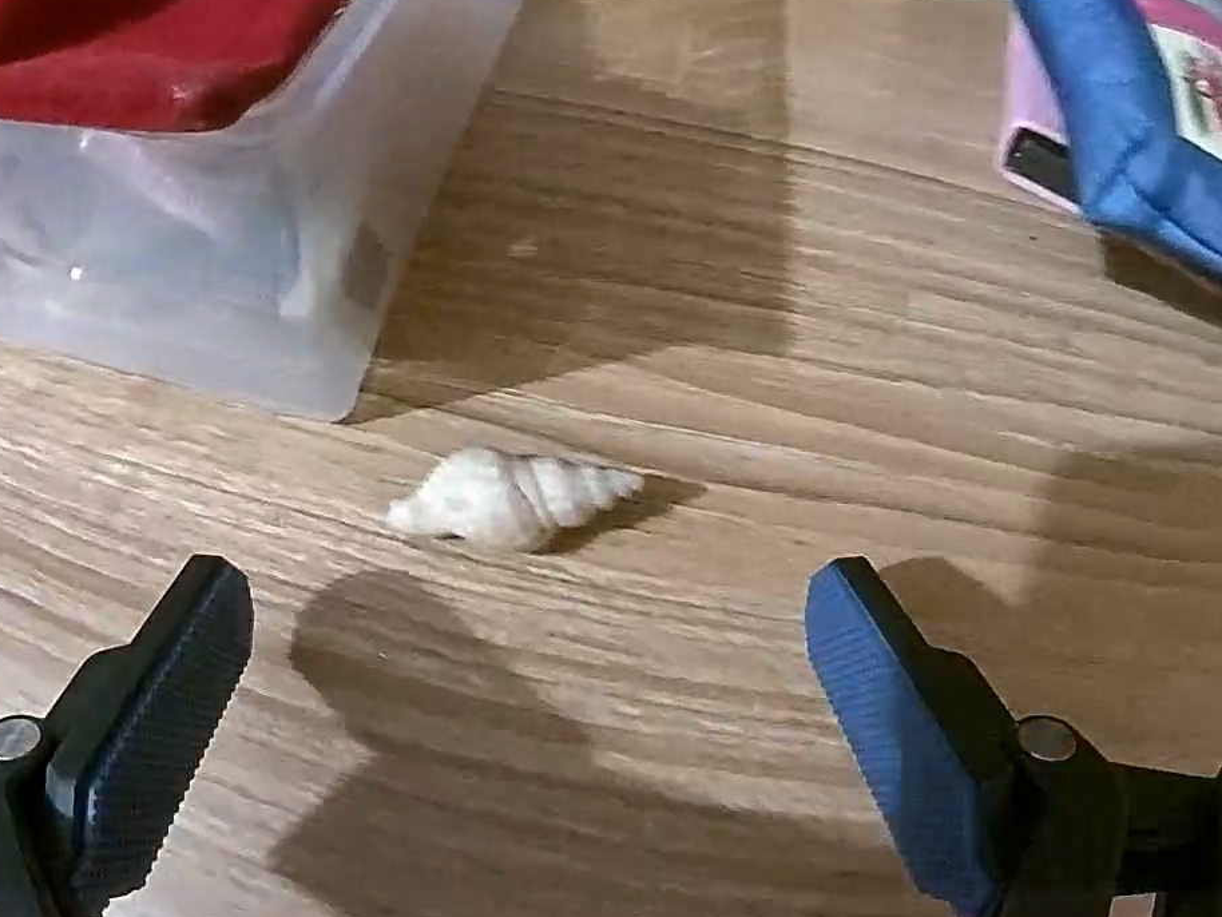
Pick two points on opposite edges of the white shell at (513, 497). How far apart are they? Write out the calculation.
Actual size ≈ 1.6 cm
Endpoints: (506, 554), (519, 453)
Size in pixels = √((519 - 506)² + (554 - 453)²) = 102 px
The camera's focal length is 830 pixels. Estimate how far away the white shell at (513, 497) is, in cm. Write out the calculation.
Depth = focal length · actual size / size in pixels = 830 · 1.6 / 102 = 13.0 cm
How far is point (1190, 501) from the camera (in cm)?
13.9
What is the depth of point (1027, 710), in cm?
11.6
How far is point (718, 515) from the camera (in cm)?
14.0
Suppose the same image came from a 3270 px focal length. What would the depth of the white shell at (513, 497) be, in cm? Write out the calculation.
Depth = focal length · actual size / size in pixels = 3270 · 1.6 / 102 = 51.3 cm
